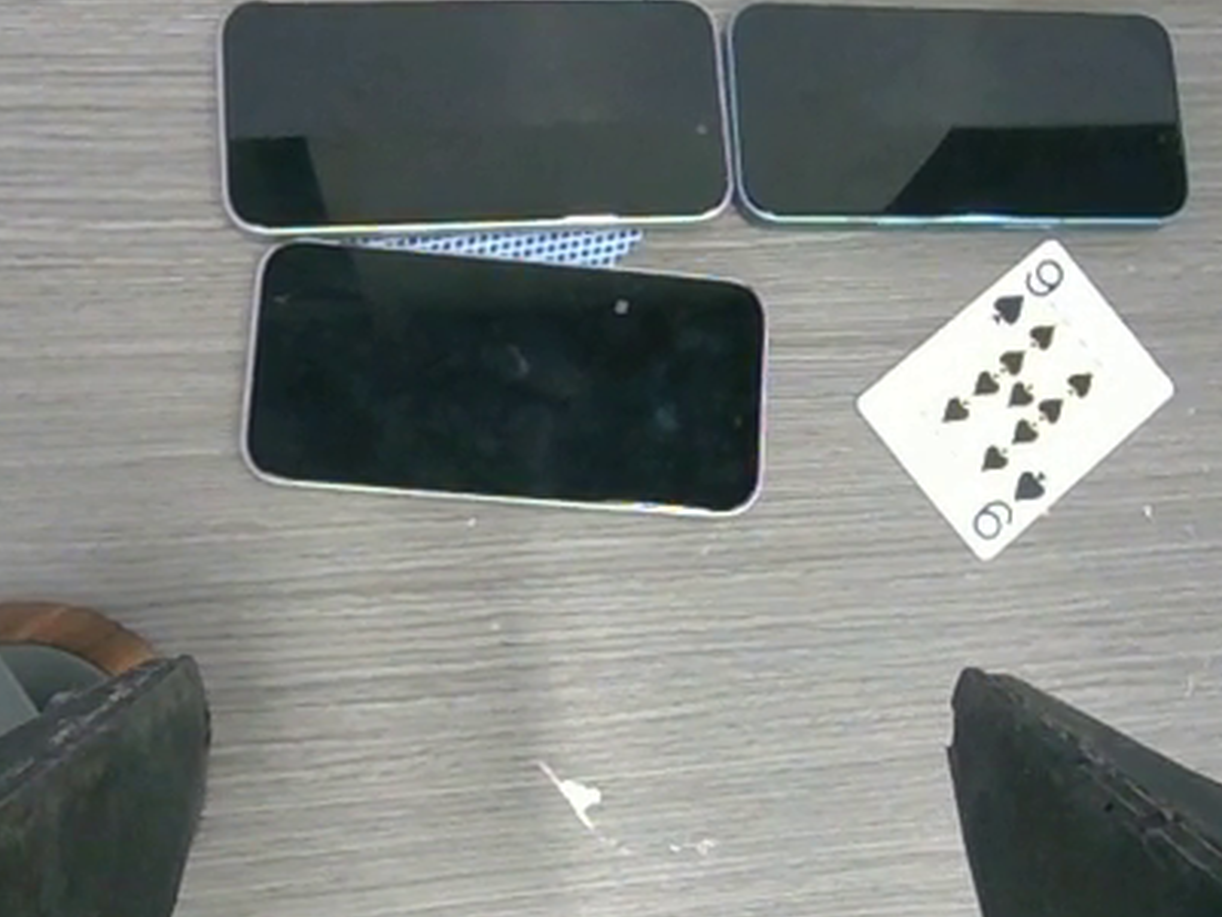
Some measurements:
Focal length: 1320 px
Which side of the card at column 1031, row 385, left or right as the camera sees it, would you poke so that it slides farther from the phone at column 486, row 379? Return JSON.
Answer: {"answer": "left"}
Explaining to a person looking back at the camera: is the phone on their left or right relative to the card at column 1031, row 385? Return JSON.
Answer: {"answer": "right"}
